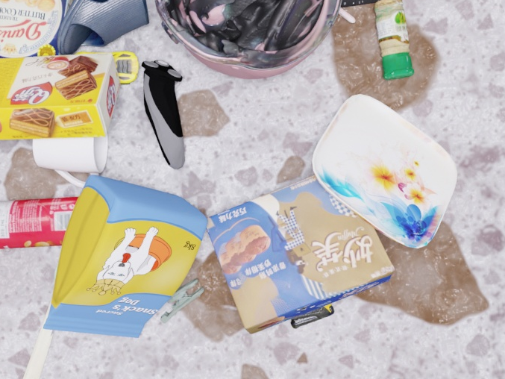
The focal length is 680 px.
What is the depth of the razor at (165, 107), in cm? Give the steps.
Opposite edges: (163, 60), (169, 165)
True span parallel to the image plane: about 14.8 cm
Apparent span = sqrt((169 - 163)^2 + (165 - 60)^2) = 105 px
Distance = focal length * true span / apparent span = 680 * 14.8 / 105 = 95.8 cm
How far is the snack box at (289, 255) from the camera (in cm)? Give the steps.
Opposite edges: (228, 286), (374, 228)
True span parallel to the image plane: about 20.9 cm
Apparent span = sqrt((374 - 228)^2 + (286 - 228)^2) = 157 px
Distance = focal length * true span / apparent span = 680 * 20.9 / 157 = 90.5 cm
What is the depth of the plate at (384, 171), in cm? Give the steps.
Opposite edges: (327, 127), (445, 213)
True span parallel to the image plane: about 19.5 cm
Apparent span = sqrt((445 - 327)^2 + (213 - 127)^2) = 146 px
Distance = focal length * true span / apparent span = 680 * 19.5 / 146 = 90.8 cm
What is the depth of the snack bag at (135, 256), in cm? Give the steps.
Opposite edges: (144, 186), (108, 335)
True span parallel to the image plane: about 20.2 cm
Apparent span = sqrt((144 - 108)^2 + (335 - 186)^2) = 153 px
Distance = focal length * true span / apparent span = 680 * 20.2 / 153 = 89.8 cm
